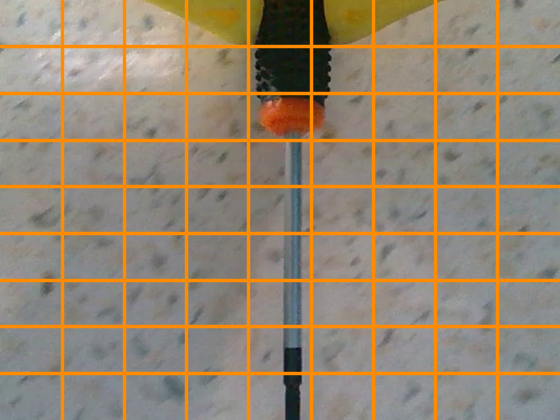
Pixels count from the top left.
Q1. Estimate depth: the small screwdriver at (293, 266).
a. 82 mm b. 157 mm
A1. a

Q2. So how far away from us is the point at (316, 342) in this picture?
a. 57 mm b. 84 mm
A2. b

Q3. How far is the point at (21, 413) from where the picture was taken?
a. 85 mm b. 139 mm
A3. a

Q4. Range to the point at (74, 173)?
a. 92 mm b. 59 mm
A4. a

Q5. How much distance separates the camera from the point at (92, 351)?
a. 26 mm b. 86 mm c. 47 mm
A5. b

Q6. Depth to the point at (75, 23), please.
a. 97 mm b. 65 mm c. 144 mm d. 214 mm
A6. a

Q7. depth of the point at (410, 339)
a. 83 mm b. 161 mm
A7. a

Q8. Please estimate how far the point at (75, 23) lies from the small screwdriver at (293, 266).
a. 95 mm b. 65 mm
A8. b

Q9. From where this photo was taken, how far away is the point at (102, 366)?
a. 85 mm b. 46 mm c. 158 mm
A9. a

